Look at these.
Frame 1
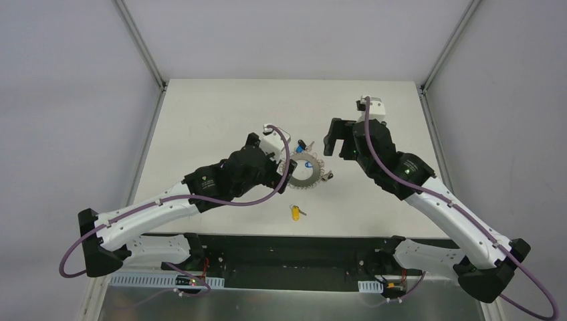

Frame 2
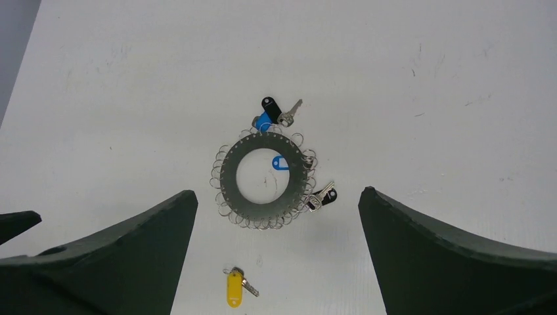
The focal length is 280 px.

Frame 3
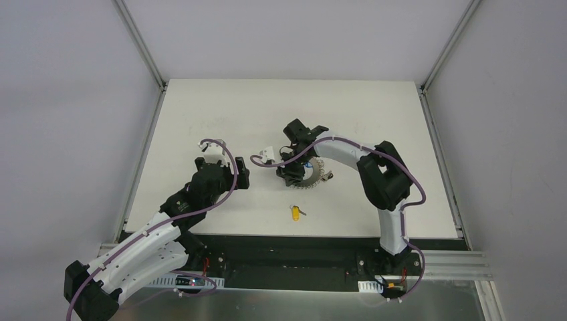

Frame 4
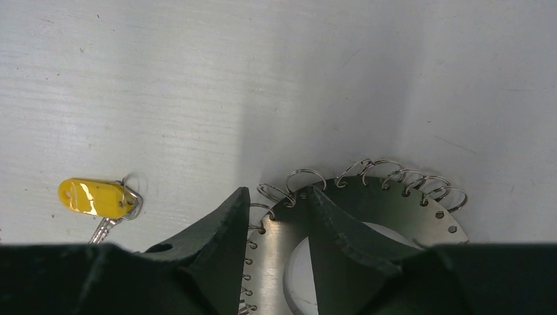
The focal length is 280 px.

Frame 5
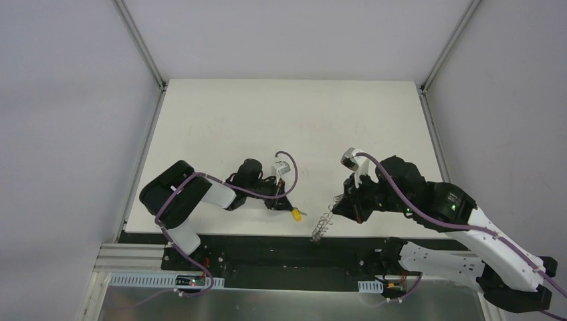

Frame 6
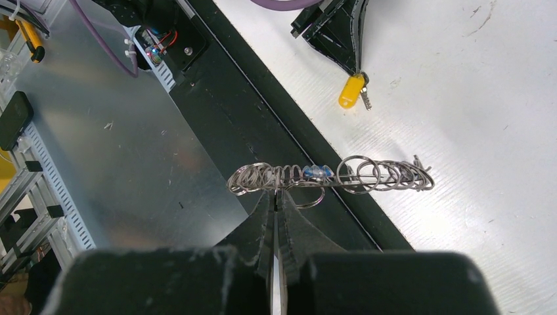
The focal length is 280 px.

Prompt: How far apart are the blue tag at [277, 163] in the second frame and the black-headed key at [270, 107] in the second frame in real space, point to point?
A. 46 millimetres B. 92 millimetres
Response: B

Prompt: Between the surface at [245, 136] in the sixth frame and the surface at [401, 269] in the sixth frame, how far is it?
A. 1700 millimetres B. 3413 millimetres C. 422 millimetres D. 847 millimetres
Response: C

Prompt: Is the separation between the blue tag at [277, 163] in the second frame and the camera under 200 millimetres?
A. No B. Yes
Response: A

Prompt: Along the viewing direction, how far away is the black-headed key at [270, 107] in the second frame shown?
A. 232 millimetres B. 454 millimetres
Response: B

